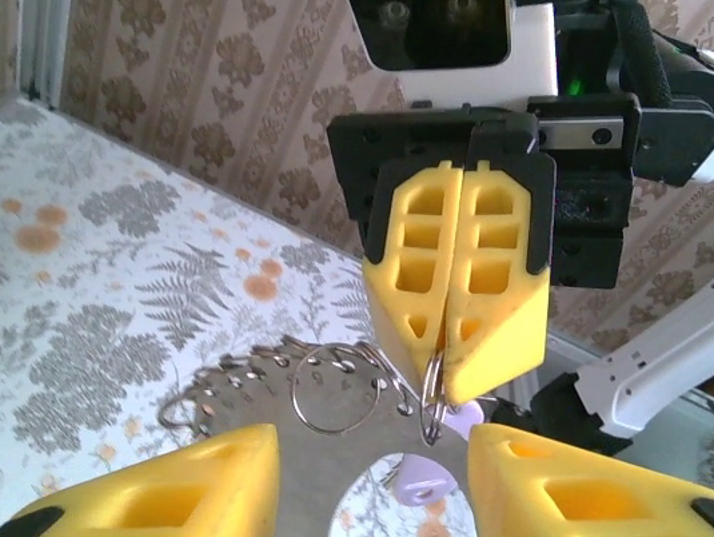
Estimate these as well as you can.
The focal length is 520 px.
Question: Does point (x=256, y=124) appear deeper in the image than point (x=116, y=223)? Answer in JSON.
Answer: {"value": true}

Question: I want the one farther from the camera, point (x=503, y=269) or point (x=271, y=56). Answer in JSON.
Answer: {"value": "point (x=271, y=56)"}

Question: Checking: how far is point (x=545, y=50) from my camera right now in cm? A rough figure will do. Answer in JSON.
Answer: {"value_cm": 15}

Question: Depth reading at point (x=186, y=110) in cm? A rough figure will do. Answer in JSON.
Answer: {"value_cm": 74}

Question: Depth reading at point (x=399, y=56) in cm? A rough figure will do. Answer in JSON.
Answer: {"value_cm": 16}

